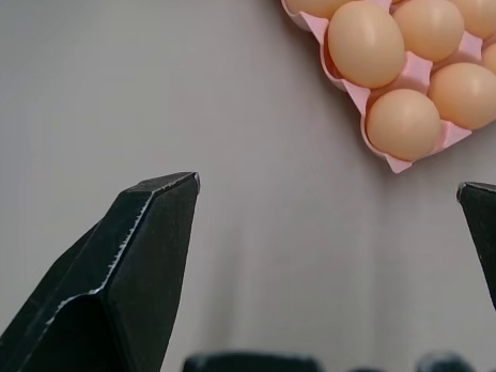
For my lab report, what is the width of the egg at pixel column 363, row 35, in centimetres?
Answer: roughly 3.8 cm
